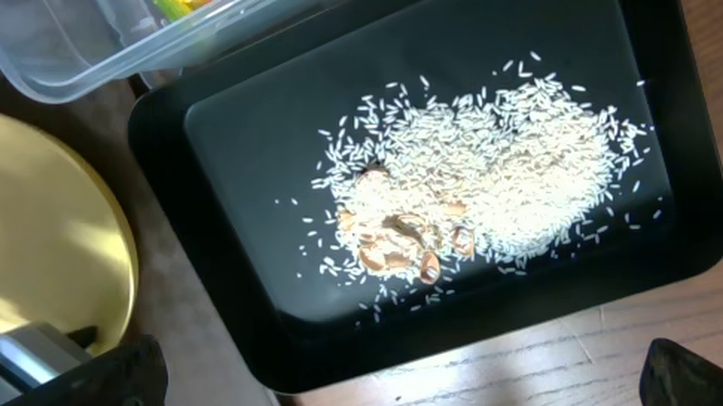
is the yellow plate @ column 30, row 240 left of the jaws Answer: yes
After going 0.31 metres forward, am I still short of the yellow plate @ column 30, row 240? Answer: no
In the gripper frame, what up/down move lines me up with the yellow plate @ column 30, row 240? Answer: down: 0.081 metres
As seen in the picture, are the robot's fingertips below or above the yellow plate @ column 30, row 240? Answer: below
